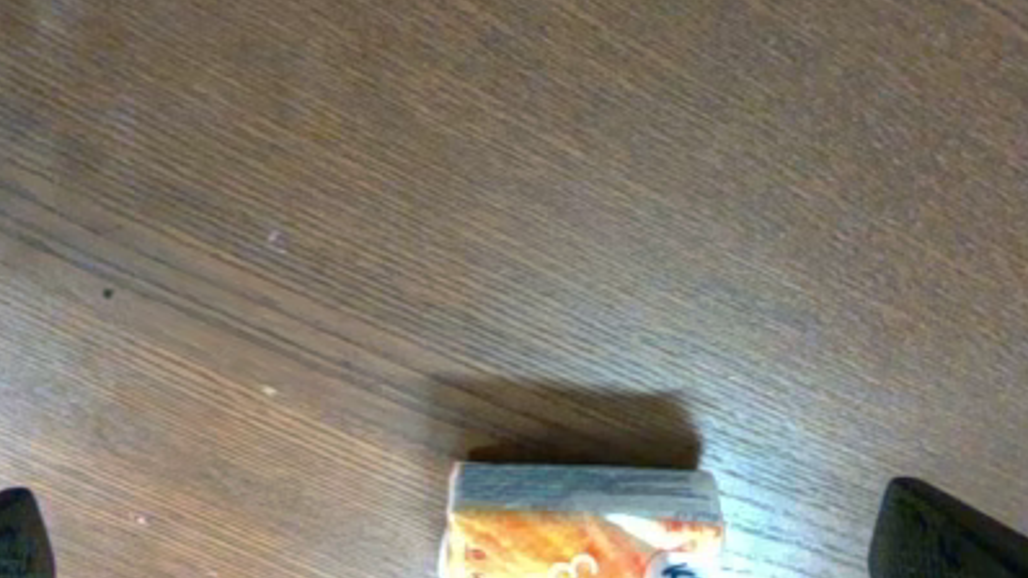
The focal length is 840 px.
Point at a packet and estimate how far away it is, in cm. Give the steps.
Position in the image: (582, 545)
Edge pixels: (443, 558), (716, 566)
Size in the image = √((716 - 443)² + (566 - 558)²) = 273 px
Real size ≈ 7.3 cm
Distance from the camera = focal length × real size / size in the image = 840 × 7.3 / 273 = 22.5 cm
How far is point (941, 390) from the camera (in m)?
0.234
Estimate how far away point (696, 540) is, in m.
0.222
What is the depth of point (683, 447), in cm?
24.2
